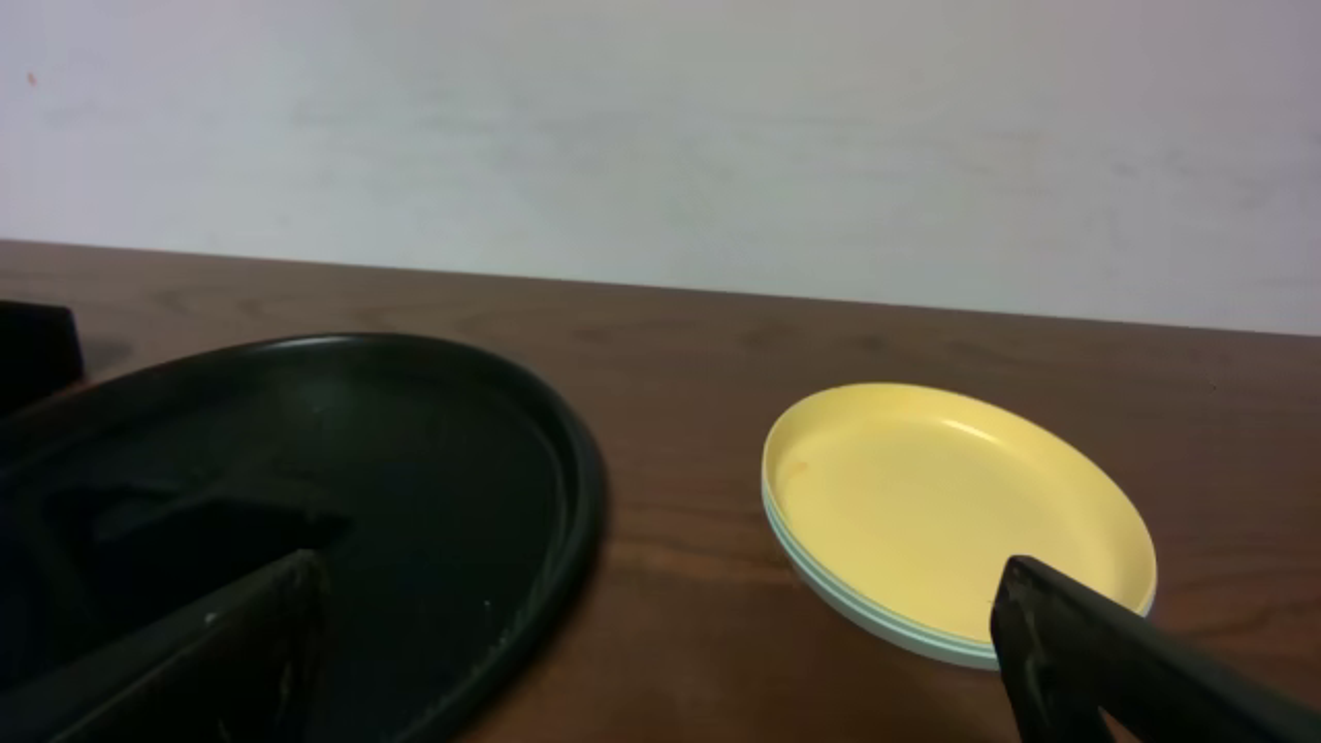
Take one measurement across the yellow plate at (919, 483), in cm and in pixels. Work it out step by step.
Real size: about 17.7 cm
Edges: (764, 484), (1152, 552)
Size in the image = sqrt((1152 - 764)^2 + (552 - 484)^2) = 394 px
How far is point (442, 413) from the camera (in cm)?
42.9
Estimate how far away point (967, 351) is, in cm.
51.2
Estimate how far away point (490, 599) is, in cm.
30.2
